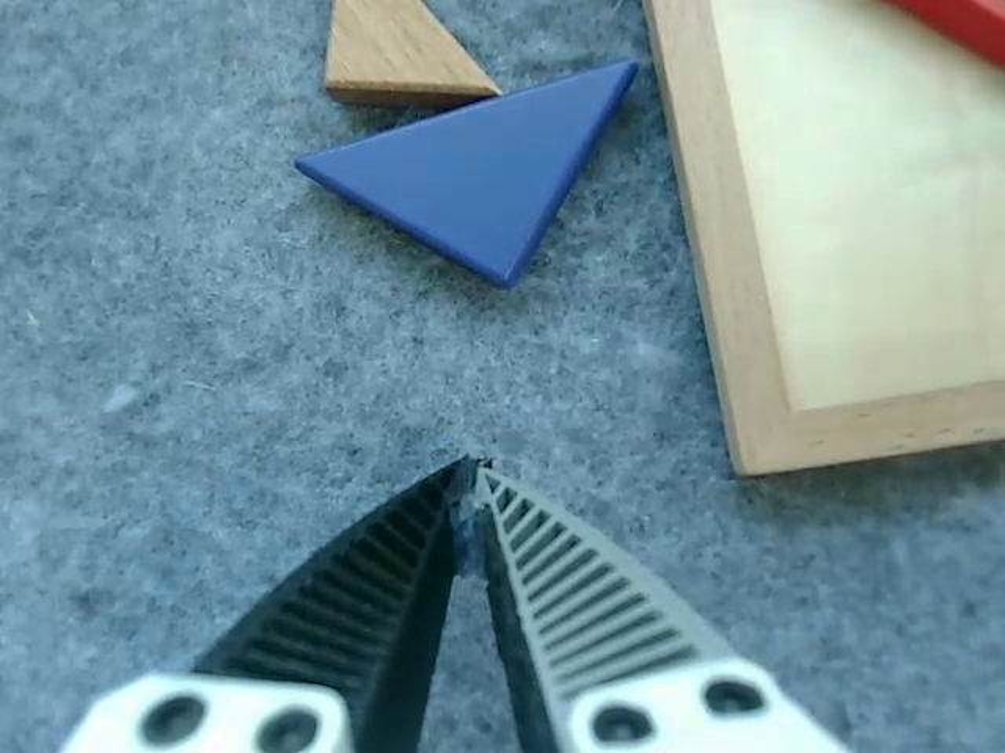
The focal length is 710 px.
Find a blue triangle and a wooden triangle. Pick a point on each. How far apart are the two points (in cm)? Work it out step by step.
Blue triangle: pixel (479, 174), depth ≈ 12.7 cm
Wooden triangle: pixel (394, 47), depth ≈ 13.2 cm
Offset across the image ≈ 2.9 cm
Depth offset = 13.2 − 12.7 = 0.5 cm
Straight-line distance = √(offset across the image² + depth offset²) = √(2.9² + 0.5²) = 2.9 cm
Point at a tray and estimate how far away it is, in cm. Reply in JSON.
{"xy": [738, 314], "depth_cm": 12.3}
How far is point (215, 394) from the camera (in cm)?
14.0
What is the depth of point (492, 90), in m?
0.13
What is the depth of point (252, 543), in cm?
13.7
